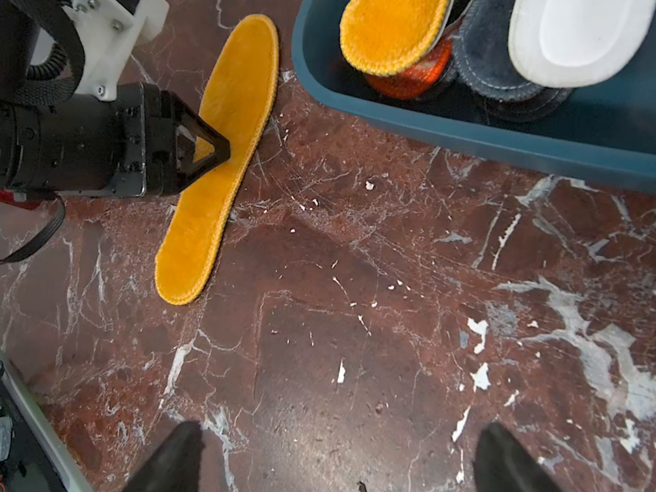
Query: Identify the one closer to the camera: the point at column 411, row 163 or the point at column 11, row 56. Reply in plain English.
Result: The point at column 11, row 56 is nearer the lens.
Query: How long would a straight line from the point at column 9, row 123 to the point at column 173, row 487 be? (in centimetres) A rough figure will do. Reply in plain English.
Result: Roughly 21 centimeters in a straight line.
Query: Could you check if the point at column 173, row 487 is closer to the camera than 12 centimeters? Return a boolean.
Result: True
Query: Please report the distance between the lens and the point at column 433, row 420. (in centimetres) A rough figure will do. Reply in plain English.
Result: The depth is 24 centimeters.
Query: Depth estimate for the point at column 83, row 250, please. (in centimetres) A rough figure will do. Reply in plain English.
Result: Around 43 centimeters.
